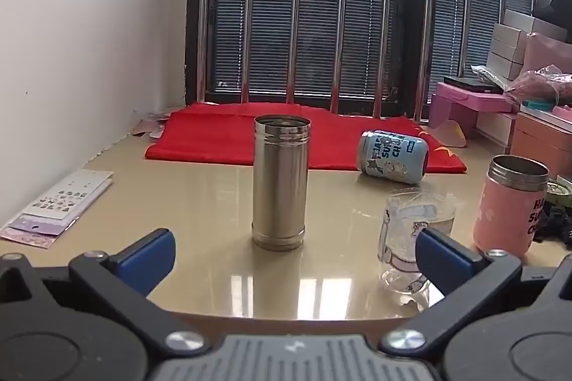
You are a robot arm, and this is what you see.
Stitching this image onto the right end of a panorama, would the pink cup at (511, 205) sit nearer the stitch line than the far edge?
No.

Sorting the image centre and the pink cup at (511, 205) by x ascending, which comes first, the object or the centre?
The centre.

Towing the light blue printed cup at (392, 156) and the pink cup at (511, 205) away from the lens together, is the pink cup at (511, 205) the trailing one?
Yes.

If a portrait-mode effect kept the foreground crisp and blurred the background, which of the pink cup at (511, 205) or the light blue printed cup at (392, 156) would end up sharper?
The pink cup.

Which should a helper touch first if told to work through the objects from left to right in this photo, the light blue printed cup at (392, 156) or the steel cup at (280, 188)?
The steel cup.

